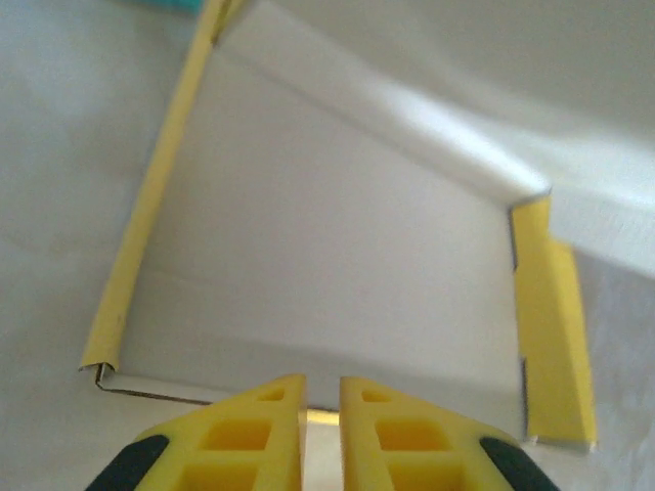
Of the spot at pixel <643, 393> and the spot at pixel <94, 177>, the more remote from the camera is the spot at pixel <643, 393>.
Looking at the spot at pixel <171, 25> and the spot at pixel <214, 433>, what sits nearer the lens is the spot at pixel <214, 433>.
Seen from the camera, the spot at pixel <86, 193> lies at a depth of 128 mm.
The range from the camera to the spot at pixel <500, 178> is 232 mm.
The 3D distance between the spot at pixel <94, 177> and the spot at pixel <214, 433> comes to 99 mm.
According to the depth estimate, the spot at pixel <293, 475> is 64 mm from the camera.
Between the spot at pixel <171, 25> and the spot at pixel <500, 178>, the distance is 185 mm.
